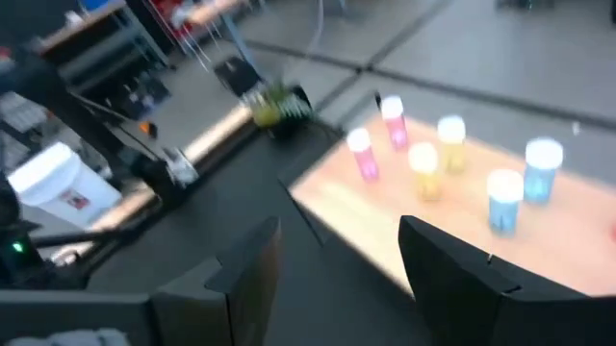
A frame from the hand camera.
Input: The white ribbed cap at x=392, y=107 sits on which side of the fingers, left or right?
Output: Right.
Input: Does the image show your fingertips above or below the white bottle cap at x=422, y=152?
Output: Below.
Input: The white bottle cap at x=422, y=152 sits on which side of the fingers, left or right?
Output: Right.
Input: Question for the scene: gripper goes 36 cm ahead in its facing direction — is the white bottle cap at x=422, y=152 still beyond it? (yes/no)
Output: No.
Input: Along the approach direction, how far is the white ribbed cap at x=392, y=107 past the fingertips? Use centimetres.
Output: 29.9 cm.
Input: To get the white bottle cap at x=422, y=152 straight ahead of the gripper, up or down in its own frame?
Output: Down.
